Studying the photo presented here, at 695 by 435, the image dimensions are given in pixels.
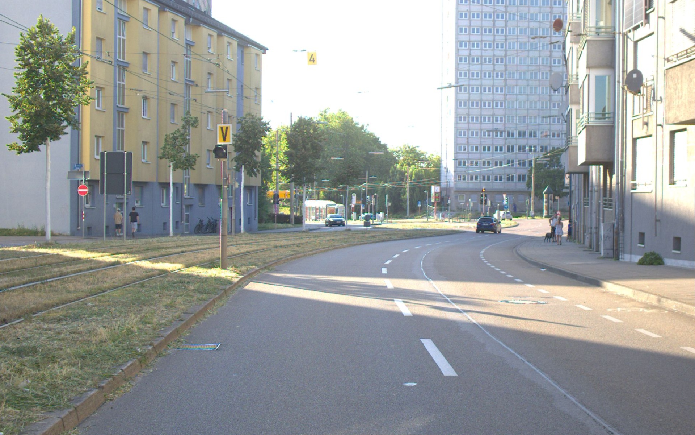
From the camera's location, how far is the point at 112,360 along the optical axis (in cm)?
1058

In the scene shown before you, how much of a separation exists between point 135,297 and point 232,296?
1.81 metres

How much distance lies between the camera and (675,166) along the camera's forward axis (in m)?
31.2

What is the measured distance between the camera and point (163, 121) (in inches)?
3118

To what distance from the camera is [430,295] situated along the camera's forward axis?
20.6m

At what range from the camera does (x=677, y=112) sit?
27.6 m

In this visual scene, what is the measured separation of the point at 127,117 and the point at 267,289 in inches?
2177

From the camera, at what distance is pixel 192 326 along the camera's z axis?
14.0 meters

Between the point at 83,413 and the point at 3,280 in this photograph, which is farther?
the point at 3,280

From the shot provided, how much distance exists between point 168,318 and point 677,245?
19.2m

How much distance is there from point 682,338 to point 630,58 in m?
23.4

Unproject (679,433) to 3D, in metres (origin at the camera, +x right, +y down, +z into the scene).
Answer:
(2.24, 1.46, 8.31)

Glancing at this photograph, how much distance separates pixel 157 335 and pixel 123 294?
19.3 ft

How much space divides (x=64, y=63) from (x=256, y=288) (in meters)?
20.8

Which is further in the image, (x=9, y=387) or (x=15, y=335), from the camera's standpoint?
(x=15, y=335)

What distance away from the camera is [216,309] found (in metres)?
16.8

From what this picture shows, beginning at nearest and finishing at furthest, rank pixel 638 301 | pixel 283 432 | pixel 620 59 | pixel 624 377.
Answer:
pixel 283 432
pixel 624 377
pixel 638 301
pixel 620 59

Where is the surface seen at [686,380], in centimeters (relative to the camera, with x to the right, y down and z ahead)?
(300, 146, 1089)

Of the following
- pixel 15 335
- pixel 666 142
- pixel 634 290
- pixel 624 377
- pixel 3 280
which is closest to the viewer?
pixel 624 377

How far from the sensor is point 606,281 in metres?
25.5

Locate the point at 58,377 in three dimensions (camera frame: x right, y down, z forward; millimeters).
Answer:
(-2129, 1210, 9203)

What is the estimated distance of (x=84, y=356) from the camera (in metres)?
10.8

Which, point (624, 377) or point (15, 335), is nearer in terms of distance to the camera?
point (624, 377)
